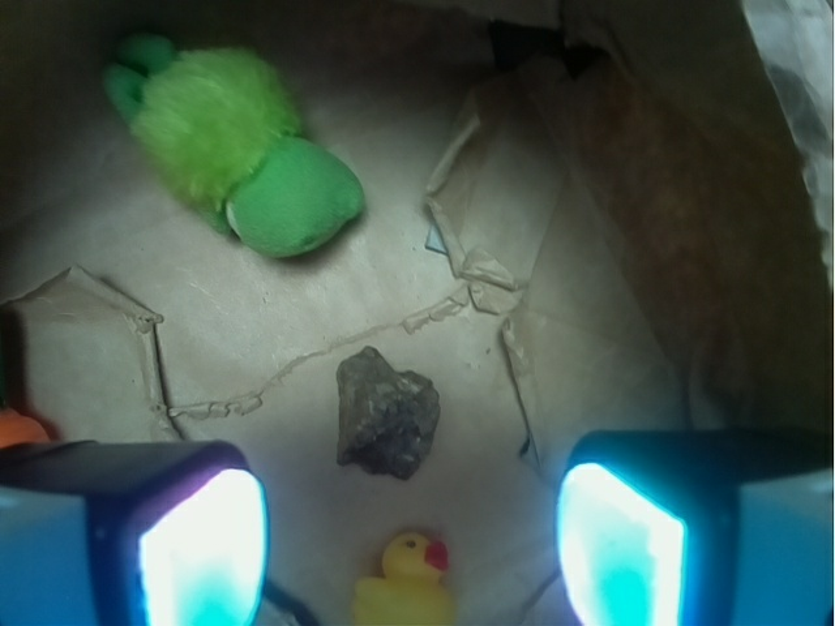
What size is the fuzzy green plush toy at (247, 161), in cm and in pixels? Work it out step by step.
True size: about 7.0 cm
Edges: (150, 35), (313, 248)
Size in pixels = sqrt((313 - 150)^2 + (248 - 35)^2) = 268 px
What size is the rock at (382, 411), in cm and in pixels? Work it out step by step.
True size: about 3.3 cm
Edges: (368, 471), (393, 371)
Size in pixels = sqrt((393 - 368)^2 + (471 - 371)^2) = 103 px
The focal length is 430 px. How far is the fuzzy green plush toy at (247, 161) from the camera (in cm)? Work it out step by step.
Depth = focal length * true size / size in pixels = 430 * 7.0 / 268 = 11.2 cm
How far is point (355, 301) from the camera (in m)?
0.14
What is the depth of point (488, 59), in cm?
14.0
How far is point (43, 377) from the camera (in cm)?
13.0
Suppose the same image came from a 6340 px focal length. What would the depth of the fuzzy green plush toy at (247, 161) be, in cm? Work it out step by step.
Depth = focal length * true size / size in pixels = 6340 * 7.0 / 268 = 165.6 cm
